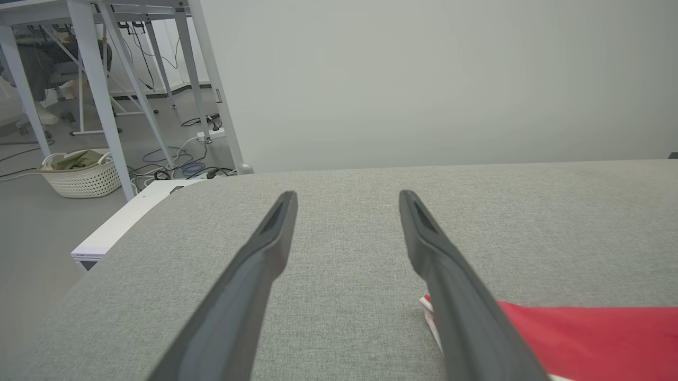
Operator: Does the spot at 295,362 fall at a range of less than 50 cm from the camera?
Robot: yes
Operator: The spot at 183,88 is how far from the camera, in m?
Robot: 2.516 m
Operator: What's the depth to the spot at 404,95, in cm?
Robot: 60.1 cm
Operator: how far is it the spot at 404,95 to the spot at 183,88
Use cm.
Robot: 266.0 cm
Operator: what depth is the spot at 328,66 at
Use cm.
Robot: 58.4 cm
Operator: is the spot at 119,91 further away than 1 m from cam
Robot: yes
